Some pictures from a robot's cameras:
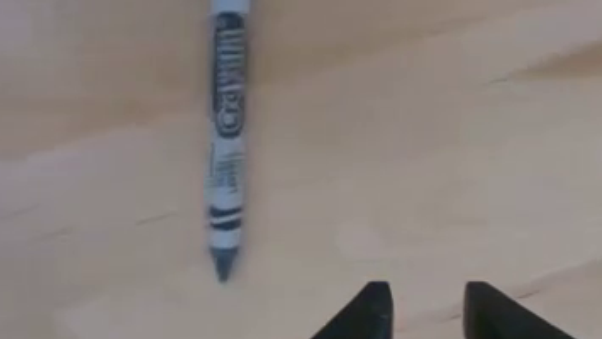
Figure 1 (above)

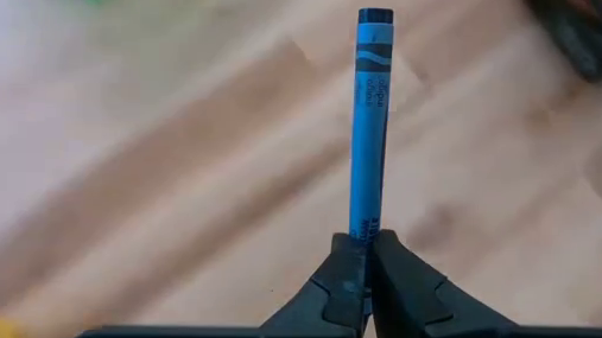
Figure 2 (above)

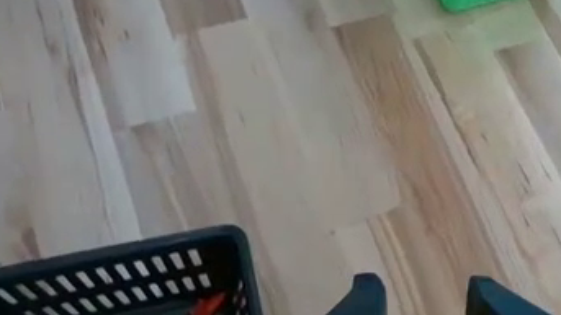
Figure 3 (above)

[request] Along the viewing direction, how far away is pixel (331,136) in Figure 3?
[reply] Pixel (331,136) in Figure 3 sits 29.3 cm from the camera.
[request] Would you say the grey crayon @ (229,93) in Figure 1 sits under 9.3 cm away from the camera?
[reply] no
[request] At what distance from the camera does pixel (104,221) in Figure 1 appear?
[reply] Looking through the camera, pixel (104,221) in Figure 1 is about 15.2 cm away.
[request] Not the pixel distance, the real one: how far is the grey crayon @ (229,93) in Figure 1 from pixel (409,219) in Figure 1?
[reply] Going straight from the grey crayon @ (229,93) in Figure 1 to pixel (409,219) in Figure 1 covers 6.2 cm.
